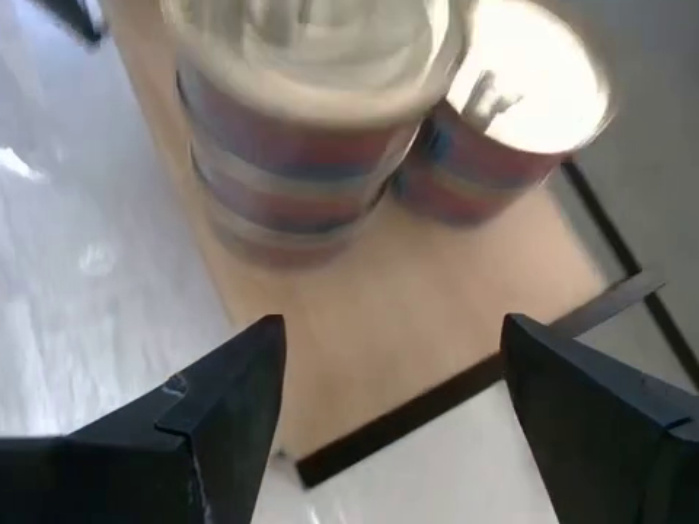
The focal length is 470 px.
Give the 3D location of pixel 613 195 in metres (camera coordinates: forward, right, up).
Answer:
(1.618, 0.916, 0.230)

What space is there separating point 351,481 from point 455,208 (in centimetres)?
21.9

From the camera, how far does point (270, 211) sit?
0.168 m

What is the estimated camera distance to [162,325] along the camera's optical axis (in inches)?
13.86

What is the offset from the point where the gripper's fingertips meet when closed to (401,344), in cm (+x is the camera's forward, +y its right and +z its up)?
(12.2, 1.2, -2.1)

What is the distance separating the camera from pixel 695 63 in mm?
1990

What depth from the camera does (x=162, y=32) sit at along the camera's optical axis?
268 mm

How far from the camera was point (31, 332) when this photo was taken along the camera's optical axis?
331 mm

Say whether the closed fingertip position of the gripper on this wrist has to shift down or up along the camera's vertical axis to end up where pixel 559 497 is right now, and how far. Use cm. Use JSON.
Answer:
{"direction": "down", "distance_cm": 2.4}

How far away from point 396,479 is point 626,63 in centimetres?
212.1

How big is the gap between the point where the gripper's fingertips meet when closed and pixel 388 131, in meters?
0.056

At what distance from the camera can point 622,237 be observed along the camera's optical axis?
1561 millimetres

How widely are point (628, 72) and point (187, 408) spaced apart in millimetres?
2277

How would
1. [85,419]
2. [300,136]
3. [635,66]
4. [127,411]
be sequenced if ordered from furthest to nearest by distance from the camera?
[635,66], [85,419], [300,136], [127,411]

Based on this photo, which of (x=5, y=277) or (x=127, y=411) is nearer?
(x=127, y=411)

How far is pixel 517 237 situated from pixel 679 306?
1.591 meters

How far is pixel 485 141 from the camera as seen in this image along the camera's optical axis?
184 millimetres

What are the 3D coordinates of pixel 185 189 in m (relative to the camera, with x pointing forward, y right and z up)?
(0.236, -0.081, 0.036)

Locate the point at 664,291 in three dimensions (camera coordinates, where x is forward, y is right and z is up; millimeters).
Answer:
(1521, 1032, -98)

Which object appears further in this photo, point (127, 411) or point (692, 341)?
point (692, 341)

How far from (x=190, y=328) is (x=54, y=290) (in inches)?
3.91

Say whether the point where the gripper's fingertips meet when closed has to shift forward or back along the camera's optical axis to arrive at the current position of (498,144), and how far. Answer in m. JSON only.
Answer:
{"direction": "forward", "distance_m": 0.073}

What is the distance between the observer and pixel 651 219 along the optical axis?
1.617 metres

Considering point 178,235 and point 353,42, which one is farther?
point 178,235

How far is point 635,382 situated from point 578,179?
173.5cm

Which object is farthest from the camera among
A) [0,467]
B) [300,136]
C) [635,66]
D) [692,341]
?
[635,66]

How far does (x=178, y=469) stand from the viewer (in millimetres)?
54
